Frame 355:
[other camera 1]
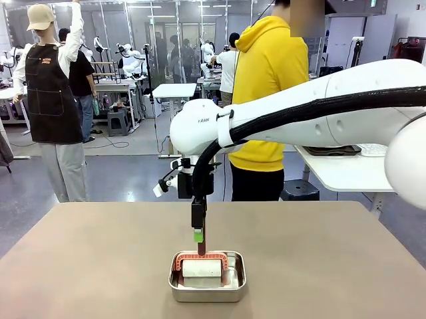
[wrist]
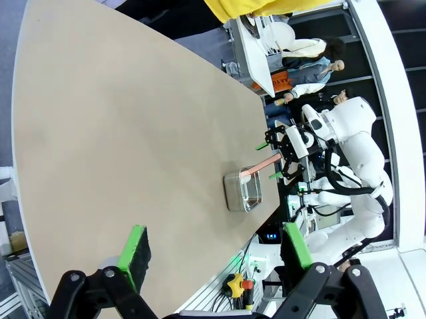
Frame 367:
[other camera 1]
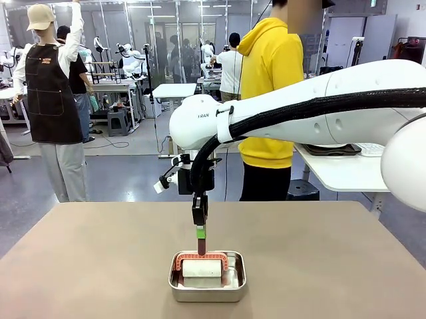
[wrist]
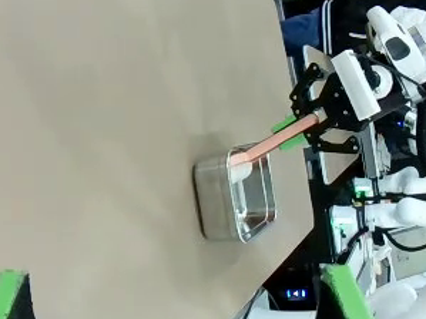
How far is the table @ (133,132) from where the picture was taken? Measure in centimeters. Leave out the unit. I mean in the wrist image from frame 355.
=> 39.7
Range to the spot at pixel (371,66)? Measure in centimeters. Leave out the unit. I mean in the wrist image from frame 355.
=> 398.2
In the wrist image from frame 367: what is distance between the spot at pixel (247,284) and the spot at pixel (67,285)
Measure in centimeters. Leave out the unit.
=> 43.0
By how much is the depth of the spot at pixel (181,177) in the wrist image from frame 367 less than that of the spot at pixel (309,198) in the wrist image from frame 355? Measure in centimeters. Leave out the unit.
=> 145.9
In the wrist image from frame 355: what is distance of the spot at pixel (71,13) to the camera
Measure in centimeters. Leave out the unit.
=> 28.8
